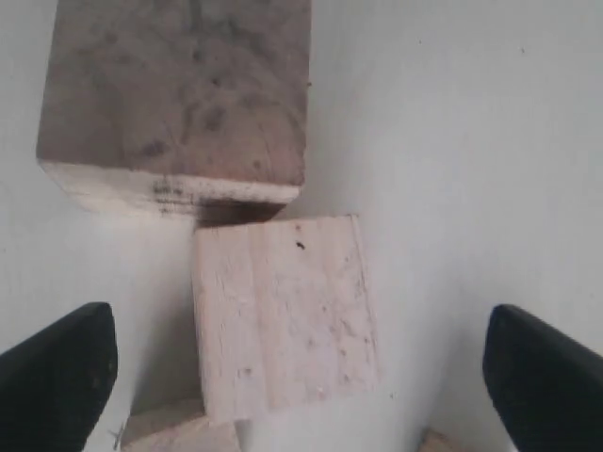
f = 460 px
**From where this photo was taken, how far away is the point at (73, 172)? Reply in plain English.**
In this image, the depth of the point at (73, 172) is roughly 5.5 inches.

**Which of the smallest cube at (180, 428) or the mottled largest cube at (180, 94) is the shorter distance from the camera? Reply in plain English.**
Measured from the camera, the closer of the smallest cube at (180, 428) and the mottled largest cube at (180, 94) is the mottled largest cube.

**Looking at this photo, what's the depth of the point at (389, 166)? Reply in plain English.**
The z-distance from the camera to the point at (389, 166) is 9.7 inches.

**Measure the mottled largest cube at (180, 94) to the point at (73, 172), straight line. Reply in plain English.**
Measured point to point, the mottled largest cube at (180, 94) and the point at (73, 172) are 1.5 inches apart.

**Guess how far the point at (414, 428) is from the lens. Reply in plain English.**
The camera is separated from the point at (414, 428) by 8.7 inches.

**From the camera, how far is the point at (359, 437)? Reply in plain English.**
The point at (359, 437) appears at a camera distance of 8.5 inches.

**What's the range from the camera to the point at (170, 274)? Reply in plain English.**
The z-distance from the camera to the point at (170, 274) is 8.2 inches.

